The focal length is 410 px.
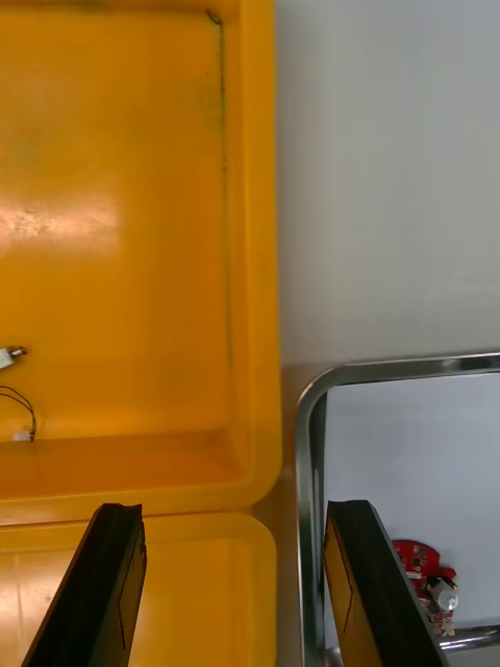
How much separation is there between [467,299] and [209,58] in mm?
237

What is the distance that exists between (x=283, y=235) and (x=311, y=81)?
0.10 metres

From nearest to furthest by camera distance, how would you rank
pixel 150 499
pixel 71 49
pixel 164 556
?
pixel 150 499 < pixel 71 49 < pixel 164 556

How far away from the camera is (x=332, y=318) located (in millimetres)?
283

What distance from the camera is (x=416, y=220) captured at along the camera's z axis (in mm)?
281

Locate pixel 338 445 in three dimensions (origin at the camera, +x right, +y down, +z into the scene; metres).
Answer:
(0.070, 0.087, 0.291)

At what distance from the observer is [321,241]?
0.907 ft

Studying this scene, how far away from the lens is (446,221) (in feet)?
0.93

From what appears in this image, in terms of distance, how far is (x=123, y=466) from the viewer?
241mm

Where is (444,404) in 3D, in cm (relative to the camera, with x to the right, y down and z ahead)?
(14.8, 5.9, 29.5)

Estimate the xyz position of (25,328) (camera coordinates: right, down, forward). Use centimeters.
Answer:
(-13.8, 0.3, 26.1)

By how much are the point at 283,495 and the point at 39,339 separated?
0.655 ft

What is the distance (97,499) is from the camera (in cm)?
21.3

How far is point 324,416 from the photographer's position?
28.4 cm

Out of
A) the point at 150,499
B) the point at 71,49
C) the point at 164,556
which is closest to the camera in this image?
the point at 150,499

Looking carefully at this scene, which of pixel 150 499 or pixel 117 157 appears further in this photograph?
pixel 117 157

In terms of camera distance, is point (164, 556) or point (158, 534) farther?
point (164, 556)

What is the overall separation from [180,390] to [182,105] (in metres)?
0.18

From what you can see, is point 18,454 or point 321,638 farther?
point 321,638

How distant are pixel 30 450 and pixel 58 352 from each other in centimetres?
6.5

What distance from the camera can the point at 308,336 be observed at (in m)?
0.28

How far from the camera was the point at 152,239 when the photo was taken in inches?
10.35

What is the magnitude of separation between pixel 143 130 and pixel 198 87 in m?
0.04
